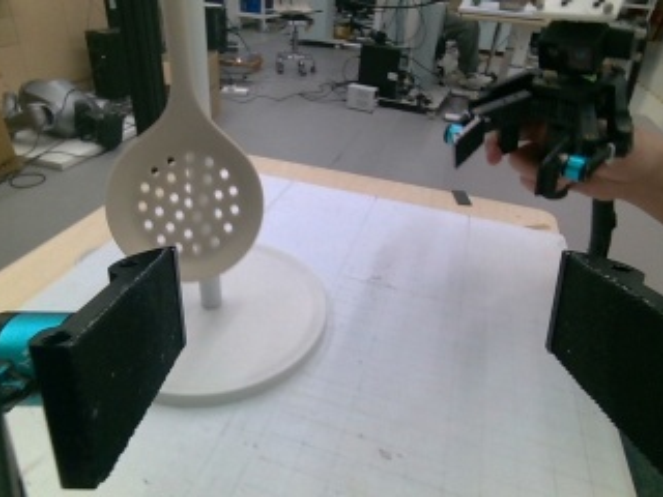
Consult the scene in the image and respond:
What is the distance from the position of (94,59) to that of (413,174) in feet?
7.052

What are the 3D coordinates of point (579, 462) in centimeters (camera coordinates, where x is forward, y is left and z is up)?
(31.6, -17.3, -15.0)

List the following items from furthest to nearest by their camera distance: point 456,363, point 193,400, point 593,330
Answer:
point 456,363
point 193,400
point 593,330

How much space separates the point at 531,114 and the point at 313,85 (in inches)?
134.00

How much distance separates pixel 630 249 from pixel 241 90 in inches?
103.29

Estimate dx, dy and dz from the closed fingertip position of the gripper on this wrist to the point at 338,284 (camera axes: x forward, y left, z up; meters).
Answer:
(0.351, 0.000, -0.030)

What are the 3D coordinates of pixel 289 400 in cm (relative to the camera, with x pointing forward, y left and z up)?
(34.0, 3.2, -11.5)

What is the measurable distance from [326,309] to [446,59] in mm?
3752

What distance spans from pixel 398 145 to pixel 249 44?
247.7 centimetres

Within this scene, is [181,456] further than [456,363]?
No

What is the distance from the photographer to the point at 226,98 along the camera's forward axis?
313.5 centimetres

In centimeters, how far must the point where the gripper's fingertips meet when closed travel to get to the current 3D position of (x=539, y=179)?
23.4

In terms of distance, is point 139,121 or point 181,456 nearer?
point 181,456

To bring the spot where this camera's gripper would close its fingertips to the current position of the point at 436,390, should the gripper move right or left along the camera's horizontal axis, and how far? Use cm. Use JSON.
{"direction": "right", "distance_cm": 7.6}

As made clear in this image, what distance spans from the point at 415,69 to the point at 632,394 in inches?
138.29

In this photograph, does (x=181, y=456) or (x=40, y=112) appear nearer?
(x=181, y=456)

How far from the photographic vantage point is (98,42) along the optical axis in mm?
2724

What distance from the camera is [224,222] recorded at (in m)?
0.307

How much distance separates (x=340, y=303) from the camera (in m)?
0.440

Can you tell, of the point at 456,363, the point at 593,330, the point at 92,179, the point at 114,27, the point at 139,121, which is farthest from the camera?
the point at 114,27

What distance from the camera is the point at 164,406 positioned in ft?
1.073

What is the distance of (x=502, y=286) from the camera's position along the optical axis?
0.484 m

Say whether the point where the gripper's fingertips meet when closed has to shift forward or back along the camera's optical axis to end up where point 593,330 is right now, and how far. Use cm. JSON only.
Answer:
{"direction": "back", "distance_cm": 2.9}

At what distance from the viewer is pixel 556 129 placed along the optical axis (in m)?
0.349

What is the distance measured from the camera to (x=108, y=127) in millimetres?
2204

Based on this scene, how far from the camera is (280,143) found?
2.500 metres

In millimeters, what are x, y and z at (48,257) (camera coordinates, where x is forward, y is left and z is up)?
(471, 303, -10)
